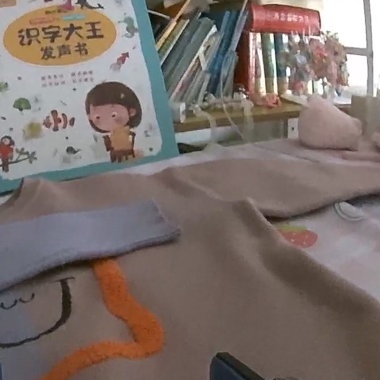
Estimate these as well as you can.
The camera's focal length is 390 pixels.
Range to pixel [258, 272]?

245 mm

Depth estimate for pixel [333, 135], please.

577 mm

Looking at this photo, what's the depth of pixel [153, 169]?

475 mm

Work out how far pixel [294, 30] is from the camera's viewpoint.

741 mm

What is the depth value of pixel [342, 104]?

766 mm

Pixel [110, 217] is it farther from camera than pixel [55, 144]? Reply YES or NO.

NO

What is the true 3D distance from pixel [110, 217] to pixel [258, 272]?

140 mm

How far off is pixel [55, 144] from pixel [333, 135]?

406 mm

